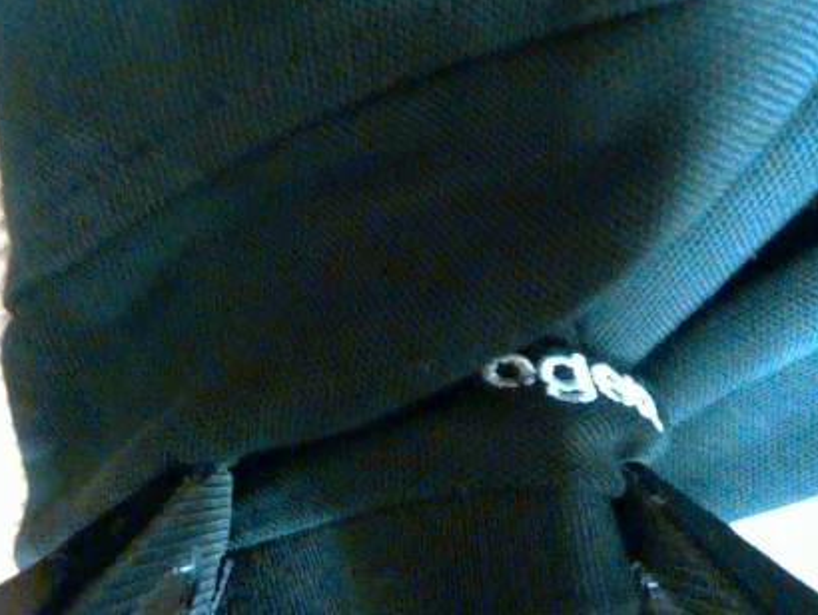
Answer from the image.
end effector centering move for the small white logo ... Right by 2.0 cm; up by 2.2 cm.
